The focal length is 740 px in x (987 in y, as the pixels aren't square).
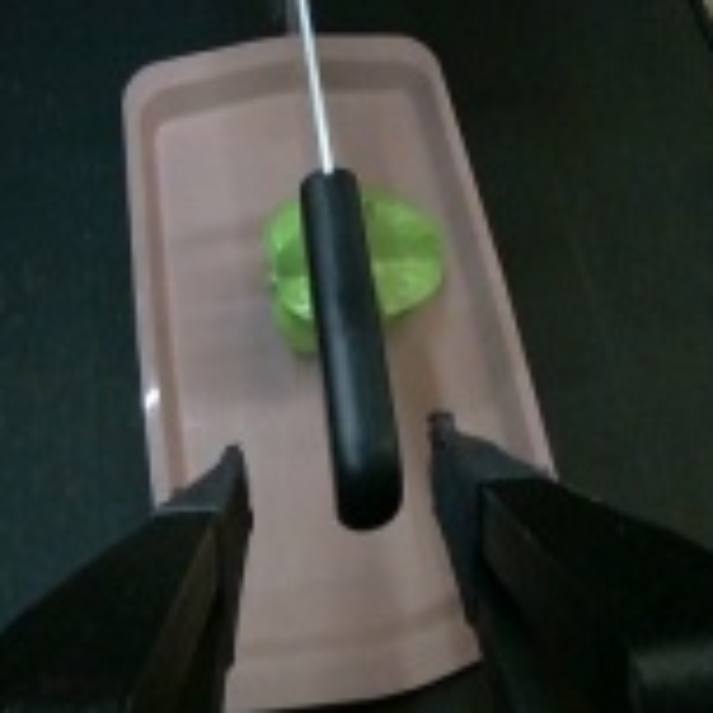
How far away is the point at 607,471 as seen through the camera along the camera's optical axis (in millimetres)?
286

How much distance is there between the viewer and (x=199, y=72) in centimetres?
31.3

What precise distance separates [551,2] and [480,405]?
177 millimetres

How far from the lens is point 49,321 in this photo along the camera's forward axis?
282mm

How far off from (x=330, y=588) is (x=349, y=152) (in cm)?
14.1

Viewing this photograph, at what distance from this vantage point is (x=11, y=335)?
27.8 cm

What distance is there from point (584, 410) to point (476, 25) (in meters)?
0.154

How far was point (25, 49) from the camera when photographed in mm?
326

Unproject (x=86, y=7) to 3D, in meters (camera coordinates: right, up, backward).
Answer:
(-0.126, 0.123, -0.338)

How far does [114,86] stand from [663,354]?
9.90 inches

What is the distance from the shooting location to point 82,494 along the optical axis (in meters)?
0.261

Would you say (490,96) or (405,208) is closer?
(405,208)

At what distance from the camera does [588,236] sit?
0.322 meters

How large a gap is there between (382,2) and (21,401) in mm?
215

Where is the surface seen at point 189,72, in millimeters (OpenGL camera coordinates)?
(-71, 91, -312)

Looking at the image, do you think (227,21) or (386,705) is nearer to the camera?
(386,705)

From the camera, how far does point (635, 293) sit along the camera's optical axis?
315 mm

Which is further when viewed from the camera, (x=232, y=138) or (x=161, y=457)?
(x=232, y=138)

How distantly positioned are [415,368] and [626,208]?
119 mm

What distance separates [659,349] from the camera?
0.307 m

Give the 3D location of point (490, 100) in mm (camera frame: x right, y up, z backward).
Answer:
(62, 89, -343)
